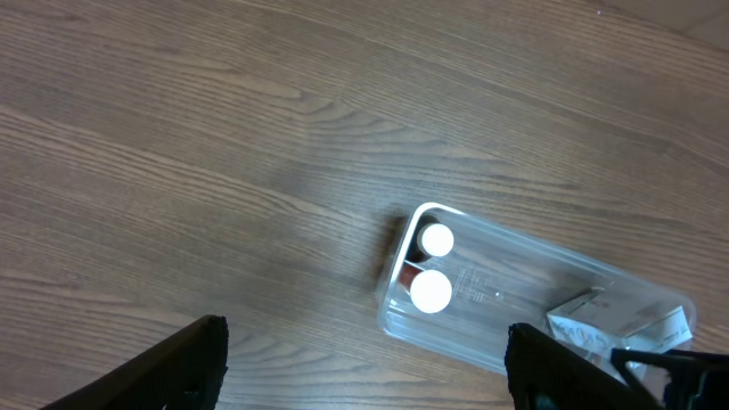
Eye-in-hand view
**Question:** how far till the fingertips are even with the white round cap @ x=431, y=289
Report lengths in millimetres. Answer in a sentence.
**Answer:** In the pointing direction, the distance still to close between the jaws and the white round cap @ x=431, y=289 is 169 millimetres.

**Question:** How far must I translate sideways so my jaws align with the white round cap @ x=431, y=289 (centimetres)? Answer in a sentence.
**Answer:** The lateral move that lines the hand up with the white round cap @ x=431, y=289 is 5.2 centimetres right.

